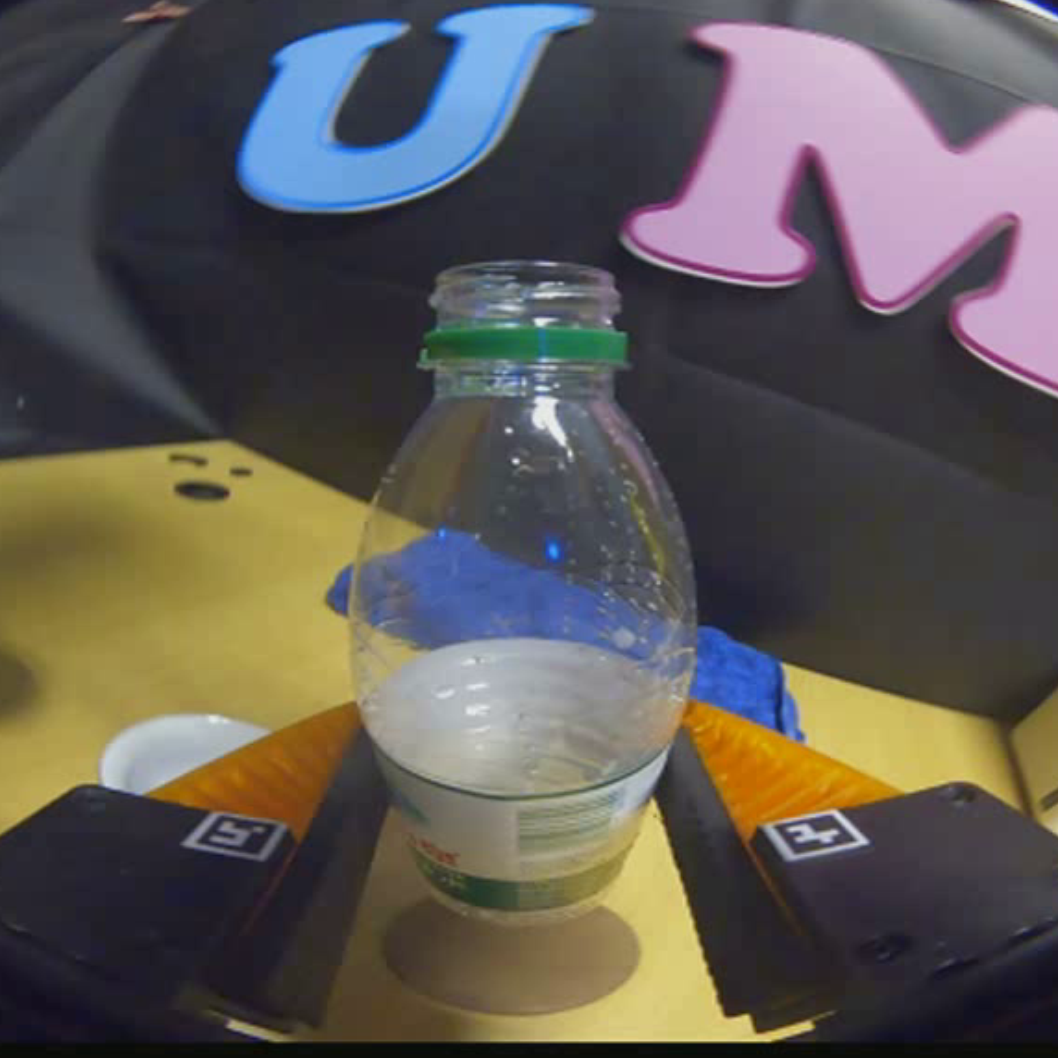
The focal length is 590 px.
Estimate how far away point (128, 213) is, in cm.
38.1
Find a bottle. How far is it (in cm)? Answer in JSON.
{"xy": [524, 627], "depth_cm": 8.9}
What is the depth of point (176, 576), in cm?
34.8
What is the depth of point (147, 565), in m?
0.35
